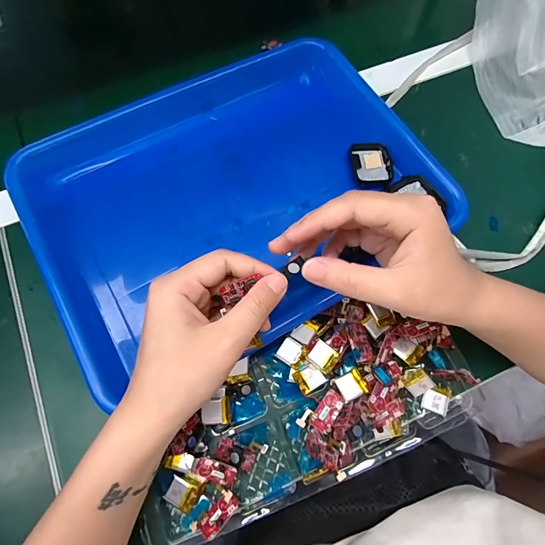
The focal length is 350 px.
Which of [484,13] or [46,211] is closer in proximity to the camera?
[46,211]

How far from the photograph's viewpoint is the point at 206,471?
242 millimetres

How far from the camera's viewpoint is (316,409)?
0.258 meters

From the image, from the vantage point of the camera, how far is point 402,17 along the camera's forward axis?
2.968ft

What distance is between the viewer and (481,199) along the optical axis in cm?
35.1

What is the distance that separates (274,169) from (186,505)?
0.280 m

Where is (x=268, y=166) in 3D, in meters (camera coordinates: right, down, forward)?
(-0.004, -0.100, 0.332)

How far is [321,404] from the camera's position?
259mm

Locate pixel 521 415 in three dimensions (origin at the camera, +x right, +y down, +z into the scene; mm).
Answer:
(469, 269, 674)

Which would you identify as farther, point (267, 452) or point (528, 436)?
point (528, 436)

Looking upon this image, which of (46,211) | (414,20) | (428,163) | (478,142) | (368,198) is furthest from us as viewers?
(414,20)

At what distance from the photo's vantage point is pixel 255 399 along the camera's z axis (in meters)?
0.278

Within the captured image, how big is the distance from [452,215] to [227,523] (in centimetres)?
29.1

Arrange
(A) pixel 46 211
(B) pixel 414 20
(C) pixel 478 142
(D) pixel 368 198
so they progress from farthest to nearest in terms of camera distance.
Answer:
(B) pixel 414 20, (C) pixel 478 142, (A) pixel 46 211, (D) pixel 368 198

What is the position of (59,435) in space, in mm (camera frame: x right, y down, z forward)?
(-164, 126, 271)

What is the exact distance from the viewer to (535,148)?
37.0 cm

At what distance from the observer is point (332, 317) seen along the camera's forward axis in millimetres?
280

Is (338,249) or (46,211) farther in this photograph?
(46,211)

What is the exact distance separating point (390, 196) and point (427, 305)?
6.9 cm

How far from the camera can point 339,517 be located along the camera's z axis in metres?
0.336

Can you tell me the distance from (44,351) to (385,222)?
0.944ft

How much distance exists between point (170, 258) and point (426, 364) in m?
0.229

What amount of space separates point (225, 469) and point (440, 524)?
172 mm
